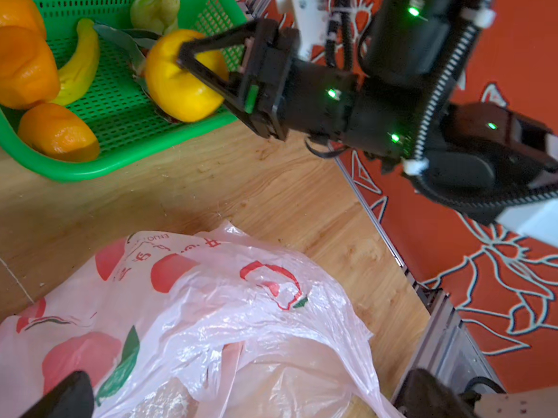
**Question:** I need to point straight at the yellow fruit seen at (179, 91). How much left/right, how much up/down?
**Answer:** 6.5 centimeters left, 3.9 centimeters up

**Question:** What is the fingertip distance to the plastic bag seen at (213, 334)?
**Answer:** 13.7 centimeters

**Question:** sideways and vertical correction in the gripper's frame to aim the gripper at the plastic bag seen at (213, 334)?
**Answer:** 2.2 centimeters left, 9.0 centimeters down

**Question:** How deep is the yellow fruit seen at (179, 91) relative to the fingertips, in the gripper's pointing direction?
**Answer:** 27.4 centimeters

